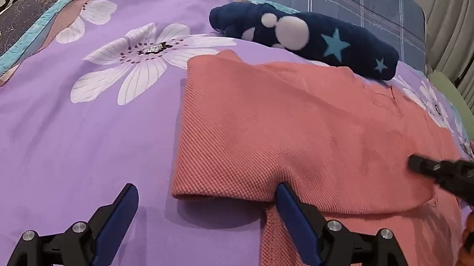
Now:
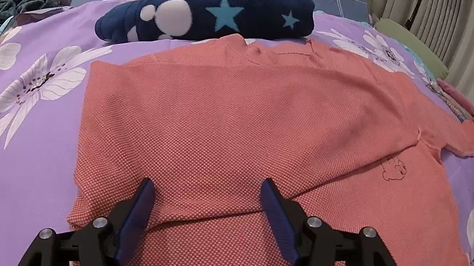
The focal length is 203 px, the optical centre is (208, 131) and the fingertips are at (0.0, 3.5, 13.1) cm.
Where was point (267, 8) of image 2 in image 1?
[367, 50]
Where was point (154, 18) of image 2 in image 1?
[274, 27]
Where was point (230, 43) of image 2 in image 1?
[345, 74]
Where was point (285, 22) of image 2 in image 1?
[376, 66]
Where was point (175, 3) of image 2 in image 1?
[296, 21]
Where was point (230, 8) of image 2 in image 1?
[340, 41]
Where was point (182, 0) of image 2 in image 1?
[301, 20]
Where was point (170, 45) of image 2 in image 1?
[294, 59]
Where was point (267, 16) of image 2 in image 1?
[365, 57]
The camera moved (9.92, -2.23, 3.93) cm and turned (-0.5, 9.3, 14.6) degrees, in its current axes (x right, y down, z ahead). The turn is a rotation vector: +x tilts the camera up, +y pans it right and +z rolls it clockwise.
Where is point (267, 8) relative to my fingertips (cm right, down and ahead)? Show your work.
Match in image 1: (367, 50)
Lens distortion: too large to triangulate
Estimated depth ≈ 24.1 cm
Right of the camera ≈ 8.4 cm
Down from the camera ≈ -17.5 cm
Offset = (right, down, depth) - fingertips = (8.4, -17.5, 24.1) - (0.0, 3.5, 13.1) = (8.4, -21.0, 11.0) cm
Between the fingers? no
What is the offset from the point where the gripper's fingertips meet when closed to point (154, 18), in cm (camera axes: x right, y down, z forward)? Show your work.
Match in image 1: (274, 27)
Lens distortion: too large to triangulate
Estimated depth ≈ 27.3 cm
Right of the camera ≈ -8.5 cm
Down from the camera ≈ -17.5 cm
Offset = (right, down, depth) - fingertips = (-8.5, -17.5, 27.3) - (0.0, 3.5, 13.1) = (-8.5, -21.0, 14.2) cm
Between the fingers? no
